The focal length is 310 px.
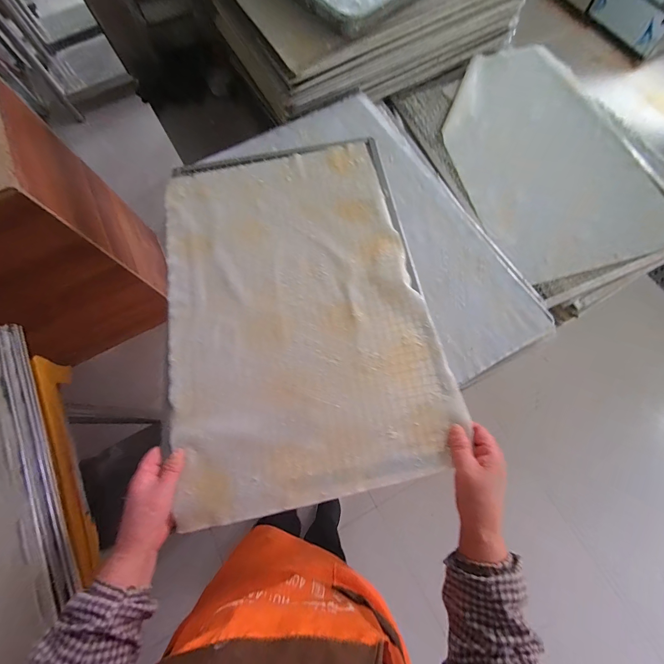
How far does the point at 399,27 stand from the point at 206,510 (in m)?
0.918

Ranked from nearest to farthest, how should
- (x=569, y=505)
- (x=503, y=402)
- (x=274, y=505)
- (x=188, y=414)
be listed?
(x=274, y=505) → (x=188, y=414) → (x=503, y=402) → (x=569, y=505)

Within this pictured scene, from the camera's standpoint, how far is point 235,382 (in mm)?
443

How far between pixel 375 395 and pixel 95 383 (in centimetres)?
163.8

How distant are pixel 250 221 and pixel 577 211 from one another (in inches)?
25.40

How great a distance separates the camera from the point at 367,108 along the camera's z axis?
0.644 m

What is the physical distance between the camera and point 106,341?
55.17 inches

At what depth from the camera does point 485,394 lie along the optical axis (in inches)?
52.16

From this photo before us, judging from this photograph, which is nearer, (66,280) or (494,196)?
(494,196)

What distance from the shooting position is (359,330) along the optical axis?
45.7cm

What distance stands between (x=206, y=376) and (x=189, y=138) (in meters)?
0.777

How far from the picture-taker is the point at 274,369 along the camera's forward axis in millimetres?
448

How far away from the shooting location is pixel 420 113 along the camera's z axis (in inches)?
28.50

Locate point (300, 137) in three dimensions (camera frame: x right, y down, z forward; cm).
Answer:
(-6.2, -38.5, 62.5)

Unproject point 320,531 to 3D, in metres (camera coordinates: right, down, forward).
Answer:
(-0.042, 0.727, 1.134)

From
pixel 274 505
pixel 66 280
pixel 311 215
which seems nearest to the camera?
pixel 274 505

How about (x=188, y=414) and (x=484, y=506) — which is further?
(x=188, y=414)

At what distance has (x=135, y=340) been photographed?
5.030ft

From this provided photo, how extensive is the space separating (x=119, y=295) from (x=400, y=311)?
1170 mm

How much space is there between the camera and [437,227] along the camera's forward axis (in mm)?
541

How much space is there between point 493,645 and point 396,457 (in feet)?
0.616

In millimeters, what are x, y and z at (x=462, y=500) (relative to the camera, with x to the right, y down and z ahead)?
(150, 193, 354)
